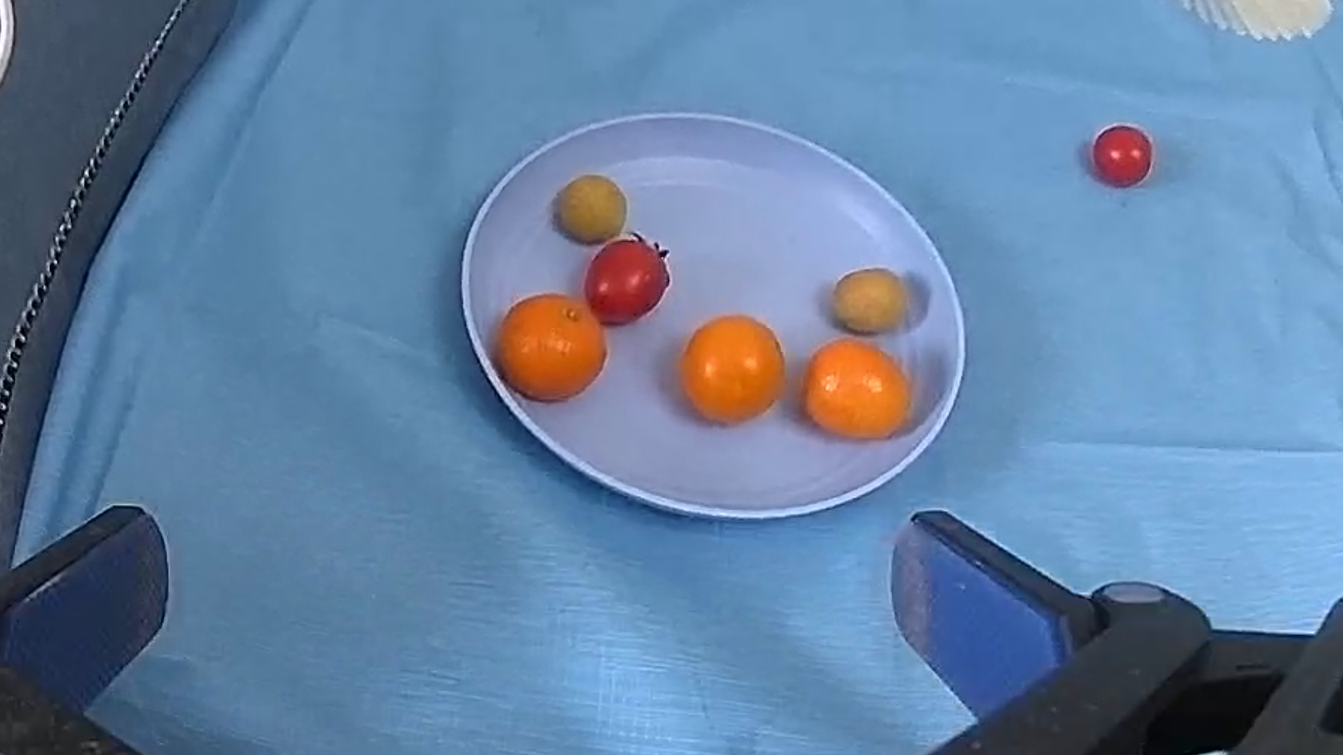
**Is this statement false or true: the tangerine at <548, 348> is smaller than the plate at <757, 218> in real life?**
true

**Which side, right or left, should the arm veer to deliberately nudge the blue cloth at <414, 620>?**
left

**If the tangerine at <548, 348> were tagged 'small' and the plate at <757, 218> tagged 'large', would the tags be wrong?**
no

